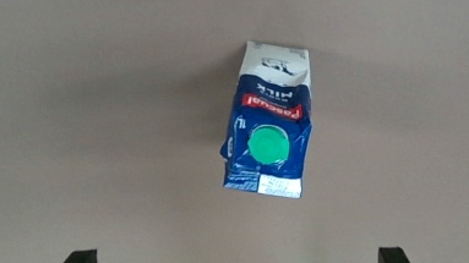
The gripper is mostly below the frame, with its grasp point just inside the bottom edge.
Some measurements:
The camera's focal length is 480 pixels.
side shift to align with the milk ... right: 13 mm
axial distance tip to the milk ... 247 mm
